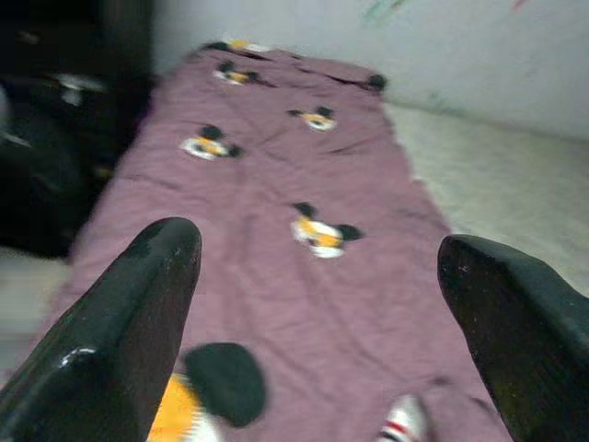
Operator: Verify: the spot at (317,308) has smaller depth from the camera than the spot at (163,113).
Robot: Yes.
Operator: Can you tell how much farther the camera is from the spot at (386,257) than from the spot at (65,295) in centimetres?
Robot: 16.5 centimeters.
Operator: How far off is the spot at (65,295) from the spot at (21,150) in centimetres?
Robot: 62.4 centimeters.
Operator: Estimate the camera's range to the spot at (256,64). [centimetres]
Robot: 114.2 centimeters.
Operator: please estimate depth for the spot at (21,150)
[centimetres]
Robot: 90.3 centimeters.
Operator: Measure the straight-line distance from the spot at (163,113) to the spot at (317,308). [centimetres]
Robot: 62.6 centimeters.
